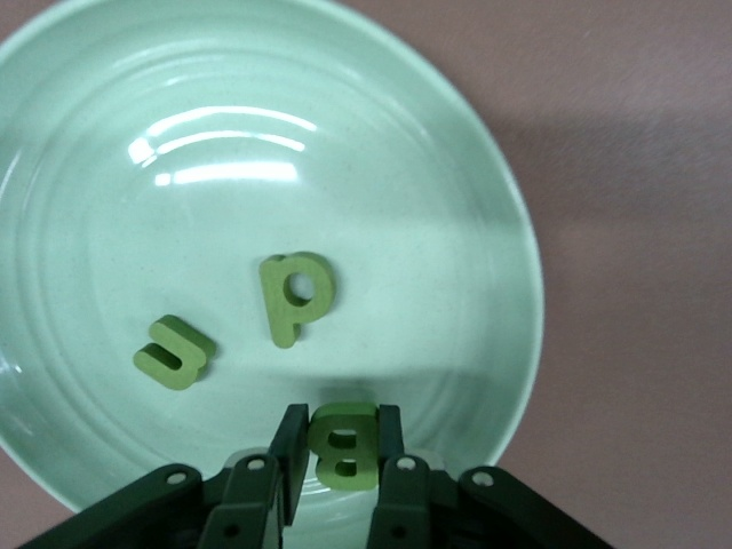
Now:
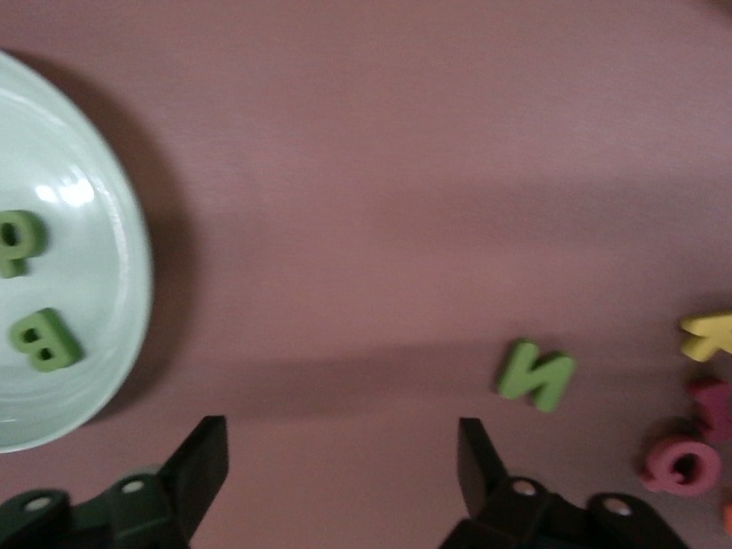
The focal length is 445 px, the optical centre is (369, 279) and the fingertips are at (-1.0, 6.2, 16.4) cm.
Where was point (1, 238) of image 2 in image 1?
[286, 295]
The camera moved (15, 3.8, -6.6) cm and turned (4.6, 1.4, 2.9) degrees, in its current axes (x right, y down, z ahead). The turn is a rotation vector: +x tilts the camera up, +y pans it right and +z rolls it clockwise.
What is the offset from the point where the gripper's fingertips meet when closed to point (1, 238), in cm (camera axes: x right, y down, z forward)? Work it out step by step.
In image 1: (286, 295)
Lens distortion: small
With the camera's turn undone = (286, 295) rotated by (-4.6, -1.4, -2.9) degrees = (276, 336)
Parallax in x = 276 − 1 = 275 px
Pixels from centre = 276 − 369 = -93 px
Depth = (focal length × move right − pixels from centre × move ahead) ÷ parallax = (445 × 15 − (-93) × (-6.6)) ÷ 275 = (6675 − 613.8) ÷ 275 = 6061.2 ÷ 275 = 22.0 cm
Right of the camera ≈ -18.4 cm
Down from the camera ≈ -2.1 cm
Offset = (right, down, depth) − fingertips = (-18.4, -2.1, 22.0) − (-1.0, 6.2, 16.4) = (-17.4, -8.3, 5.6) cm
Between the fingers? no
